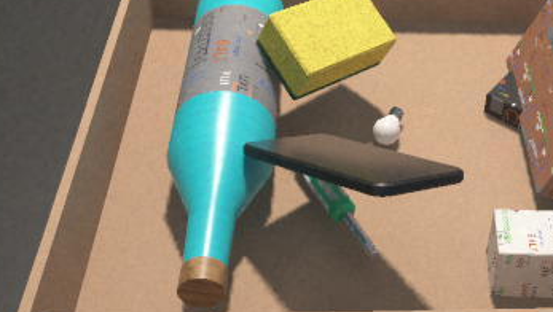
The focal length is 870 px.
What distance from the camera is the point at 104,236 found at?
656mm

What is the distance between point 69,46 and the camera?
2.696 feet

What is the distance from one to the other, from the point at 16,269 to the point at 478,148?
355mm

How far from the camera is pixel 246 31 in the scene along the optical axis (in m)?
0.703

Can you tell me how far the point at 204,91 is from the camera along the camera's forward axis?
2.139 feet

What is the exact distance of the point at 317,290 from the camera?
24.06 inches

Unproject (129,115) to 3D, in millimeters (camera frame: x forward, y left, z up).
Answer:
(748, 119, 34)

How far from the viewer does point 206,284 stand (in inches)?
22.13

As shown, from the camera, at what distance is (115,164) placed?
27.85 inches

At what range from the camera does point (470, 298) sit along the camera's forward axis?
59.8 cm

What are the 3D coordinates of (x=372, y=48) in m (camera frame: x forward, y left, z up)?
(0.678, -0.074, 0.084)
